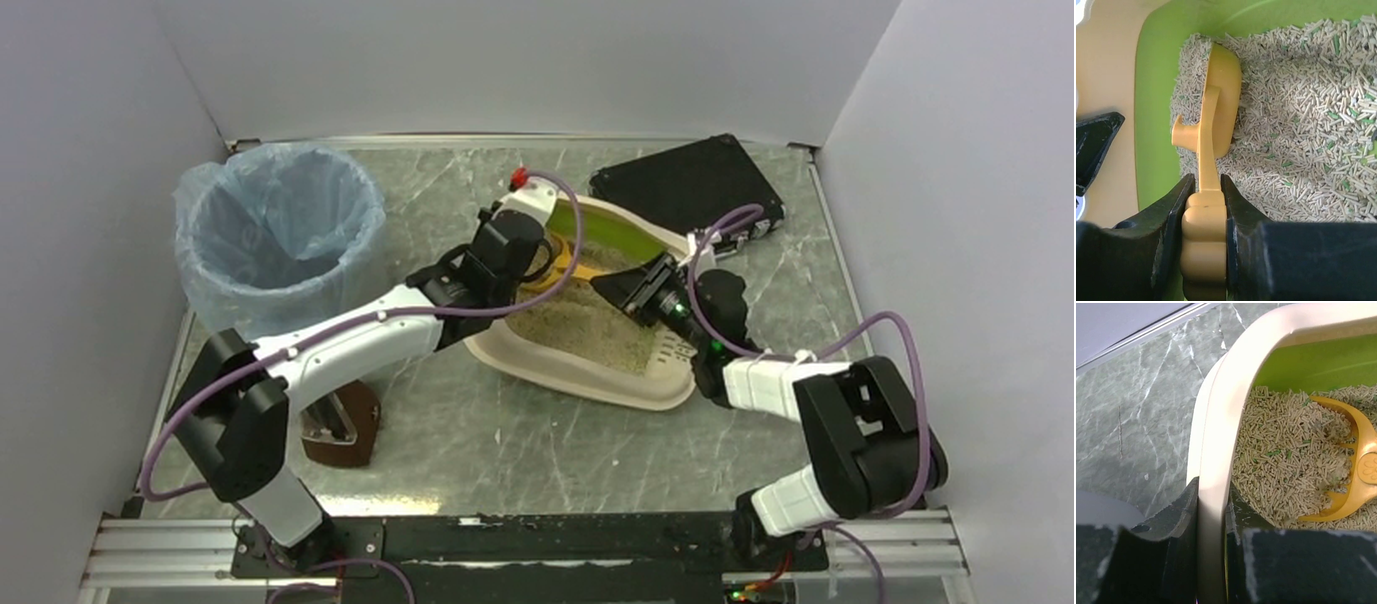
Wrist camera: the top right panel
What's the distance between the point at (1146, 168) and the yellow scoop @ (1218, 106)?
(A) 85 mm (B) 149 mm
(B) 149 mm
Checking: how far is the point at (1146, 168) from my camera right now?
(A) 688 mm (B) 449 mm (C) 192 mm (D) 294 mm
(D) 294 mm
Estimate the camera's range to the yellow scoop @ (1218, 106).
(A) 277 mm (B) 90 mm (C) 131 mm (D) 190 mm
(D) 190 mm
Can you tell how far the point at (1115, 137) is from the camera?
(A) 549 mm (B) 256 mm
(B) 256 mm
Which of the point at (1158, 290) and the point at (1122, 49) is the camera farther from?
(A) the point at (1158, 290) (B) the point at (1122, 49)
(B) the point at (1122, 49)
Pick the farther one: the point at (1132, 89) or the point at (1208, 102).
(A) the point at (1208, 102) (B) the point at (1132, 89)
(B) the point at (1132, 89)
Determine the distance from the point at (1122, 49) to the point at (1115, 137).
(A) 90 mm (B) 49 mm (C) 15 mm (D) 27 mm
(A) 90 mm
